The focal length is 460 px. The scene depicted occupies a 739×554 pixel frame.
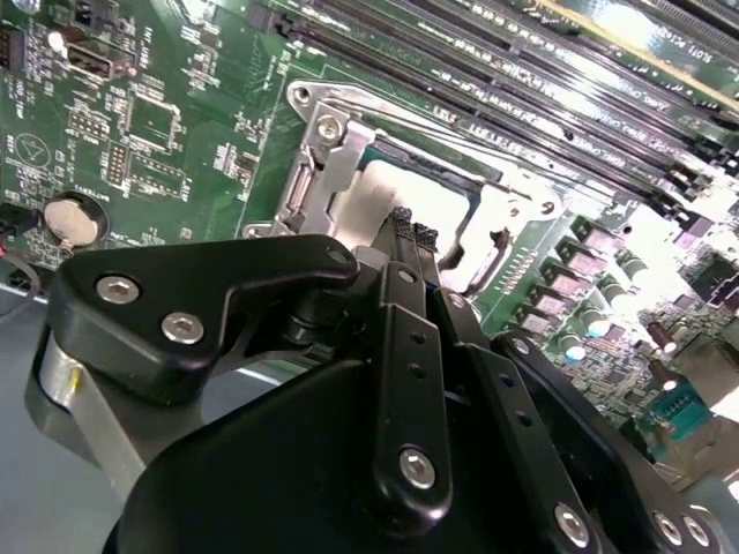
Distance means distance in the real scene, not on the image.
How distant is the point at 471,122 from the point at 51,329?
128 millimetres

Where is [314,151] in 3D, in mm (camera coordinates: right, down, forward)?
(-18, -42, 155)

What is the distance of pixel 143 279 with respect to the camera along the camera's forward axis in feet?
0.249

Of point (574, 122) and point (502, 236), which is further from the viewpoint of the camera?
point (502, 236)

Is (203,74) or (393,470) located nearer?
(393,470)

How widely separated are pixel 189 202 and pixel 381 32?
0.301 ft

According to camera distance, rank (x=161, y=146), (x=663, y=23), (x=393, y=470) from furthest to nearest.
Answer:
(x=161, y=146) → (x=663, y=23) → (x=393, y=470)

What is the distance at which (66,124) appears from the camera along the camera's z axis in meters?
0.160

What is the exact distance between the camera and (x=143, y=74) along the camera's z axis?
0.149 metres

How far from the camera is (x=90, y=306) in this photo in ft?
0.218

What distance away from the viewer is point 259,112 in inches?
6.04

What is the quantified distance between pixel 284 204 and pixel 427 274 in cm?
6.2

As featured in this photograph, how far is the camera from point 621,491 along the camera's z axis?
3.30 inches

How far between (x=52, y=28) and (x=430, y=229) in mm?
138

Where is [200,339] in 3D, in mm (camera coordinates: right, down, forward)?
(-26, 10, 71)

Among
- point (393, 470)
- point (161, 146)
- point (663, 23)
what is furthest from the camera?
point (161, 146)

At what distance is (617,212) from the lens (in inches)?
6.46

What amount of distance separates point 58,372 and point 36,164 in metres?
0.133

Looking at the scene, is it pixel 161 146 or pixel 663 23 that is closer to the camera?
pixel 663 23

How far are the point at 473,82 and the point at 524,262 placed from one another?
0.232ft

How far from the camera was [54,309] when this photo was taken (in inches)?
2.73

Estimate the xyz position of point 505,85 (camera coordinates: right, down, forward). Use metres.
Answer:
(0.043, -0.059, 0.142)

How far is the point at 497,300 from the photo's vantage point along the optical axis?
18.7cm
